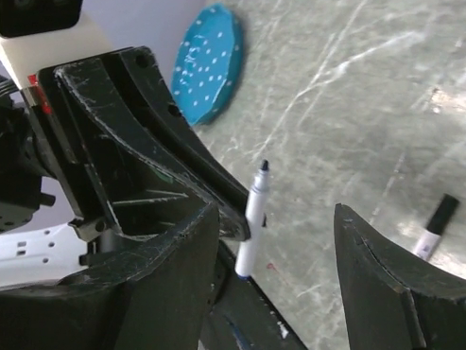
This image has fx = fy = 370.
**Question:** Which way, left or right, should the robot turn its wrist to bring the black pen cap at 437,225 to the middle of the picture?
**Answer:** right

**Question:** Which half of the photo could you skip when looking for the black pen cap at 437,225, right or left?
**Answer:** left

